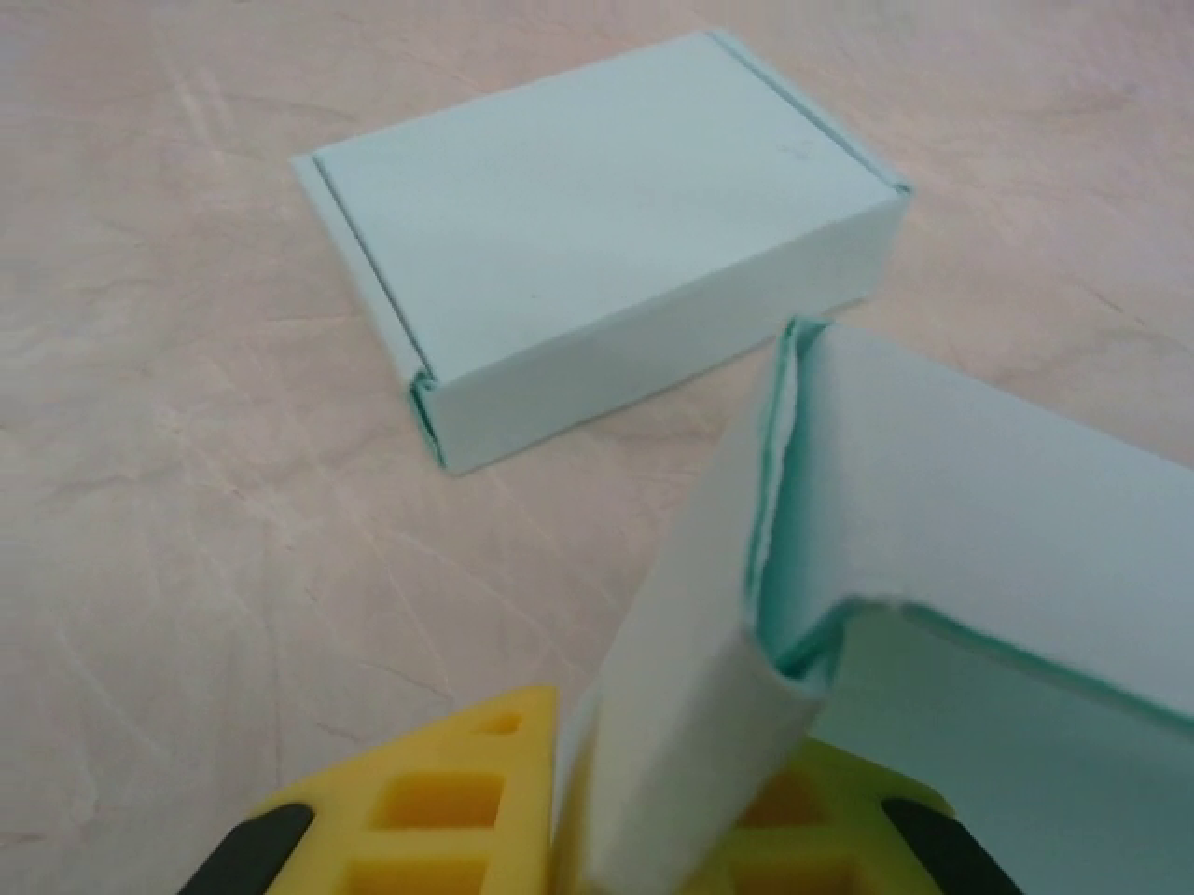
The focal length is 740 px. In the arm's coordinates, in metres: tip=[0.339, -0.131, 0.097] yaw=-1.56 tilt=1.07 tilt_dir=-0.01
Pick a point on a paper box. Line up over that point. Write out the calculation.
Paper box: at (566, 243)
Where the gripper would land: (577, 823)
Gap right in the picture ~ -0.005 m
Gap up in the picture ~ 0.135 m
Picture right, in the arm's axes = (cos(yaw), sin(yaw)) = (cos(-1.56), sin(-1.56)) = (0.011, -1.000)
Picture up, in the arm's axes = (-sin(yaw), cos(yaw)) = (1.000, 0.011)
Move = gap right * picture right + gap up * picture up = -0.005 * (0.011, -1.000) + 0.135 * (1.000, 0.011) = (0.135, 0.006) m
Goal = tip + move = (0.339, -0.131) + (0.135, 0.006) = (0.474, -0.125) m
Distance to move = sqrt(0.135**2 + 0.006**2) = 0.135 m
Lined up before the move (within 0.02 m)? 0.135 >= 0.02, so no
